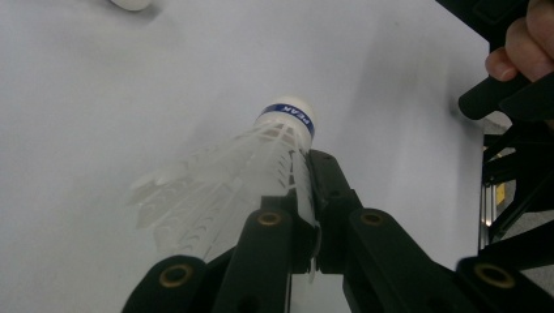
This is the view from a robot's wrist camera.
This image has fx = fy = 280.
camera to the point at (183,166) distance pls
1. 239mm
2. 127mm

2

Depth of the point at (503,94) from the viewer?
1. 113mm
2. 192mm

2

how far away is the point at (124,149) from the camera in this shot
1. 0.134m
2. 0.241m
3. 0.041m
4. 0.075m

1

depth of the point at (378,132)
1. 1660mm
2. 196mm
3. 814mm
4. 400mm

2

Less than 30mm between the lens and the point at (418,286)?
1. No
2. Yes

1

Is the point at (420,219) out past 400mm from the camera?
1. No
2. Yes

1

